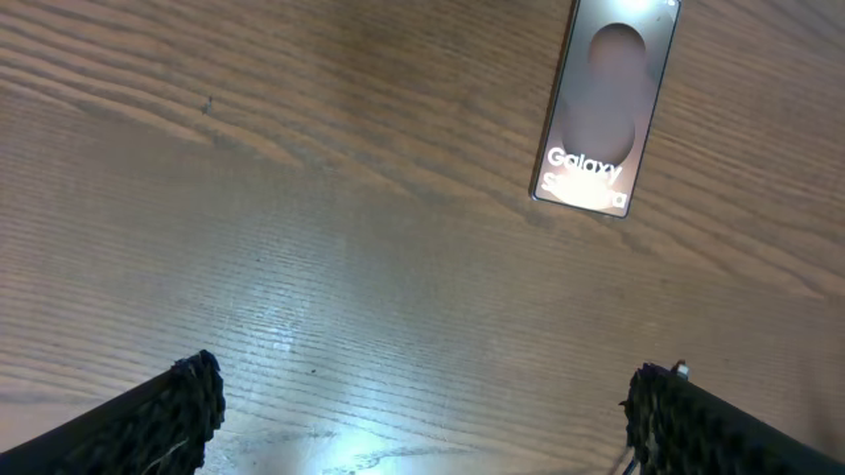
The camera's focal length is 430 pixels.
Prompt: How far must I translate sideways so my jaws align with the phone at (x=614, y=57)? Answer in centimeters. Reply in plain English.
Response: It's 13.4 centimetres right.

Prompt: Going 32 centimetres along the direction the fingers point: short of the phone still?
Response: no

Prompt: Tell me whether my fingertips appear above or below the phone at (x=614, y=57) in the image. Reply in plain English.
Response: In the image, the fingertips are below the phone at (x=614, y=57).

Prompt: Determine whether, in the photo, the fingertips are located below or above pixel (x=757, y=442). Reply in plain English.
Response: The fingertips appear above pixel (x=757, y=442) in the photo.

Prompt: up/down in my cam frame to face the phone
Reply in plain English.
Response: Up, in the image.

